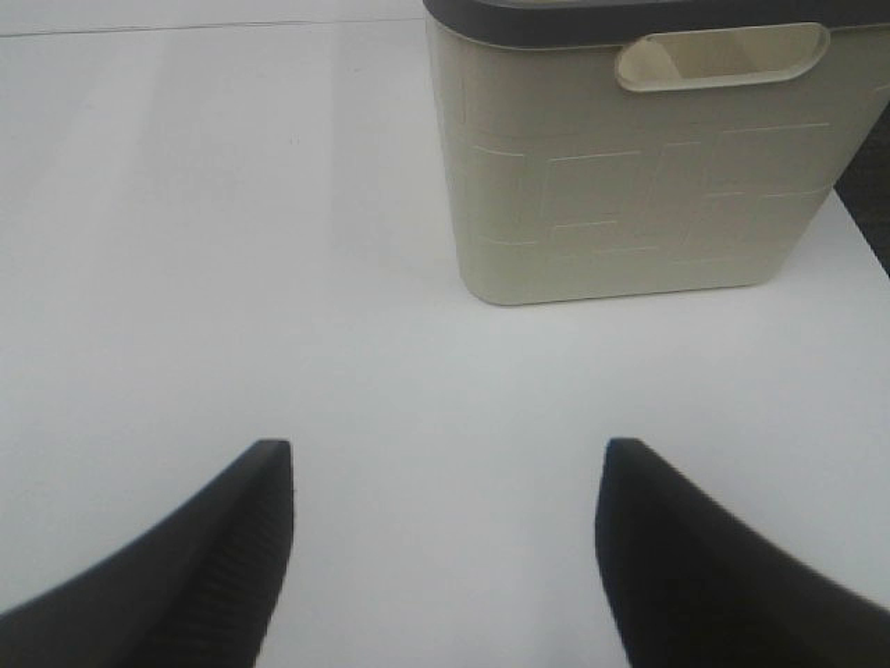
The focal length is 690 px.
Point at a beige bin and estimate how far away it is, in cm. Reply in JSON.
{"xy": [640, 181], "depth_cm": 37.5}
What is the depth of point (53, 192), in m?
0.54
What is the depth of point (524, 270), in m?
0.43
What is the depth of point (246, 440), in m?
0.41
